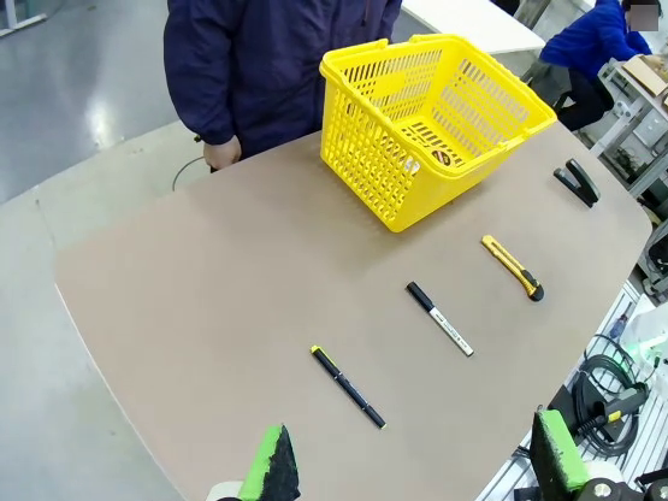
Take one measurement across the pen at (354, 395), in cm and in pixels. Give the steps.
True size ~ 13.2 cm
Edges: (312, 347), (382, 426)
Apparent size = sqrt((382 - 312)**2 + (426 - 347)**2) = 106 px
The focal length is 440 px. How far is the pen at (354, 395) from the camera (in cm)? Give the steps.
Depth = focal length * true size / apparent size = 440 * 13.2 / 106 = 54.8 cm
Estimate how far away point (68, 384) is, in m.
1.12
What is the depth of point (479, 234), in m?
0.74
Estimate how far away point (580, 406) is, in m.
0.81
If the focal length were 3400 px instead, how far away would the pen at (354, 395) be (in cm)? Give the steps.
Depth = focal length * true size / apparent size = 3400 * 13.2 / 106 = 423.4 cm
